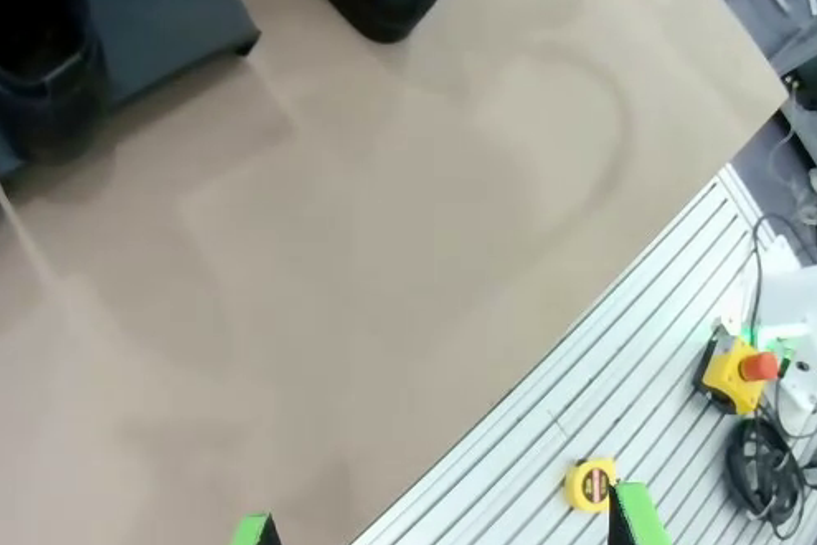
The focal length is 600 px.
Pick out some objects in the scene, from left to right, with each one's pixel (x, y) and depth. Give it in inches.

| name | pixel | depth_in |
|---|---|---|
| yellow tape measure | [586, 486] | 25.4 |
| black coiled cable | [763, 473] | 29.2 |

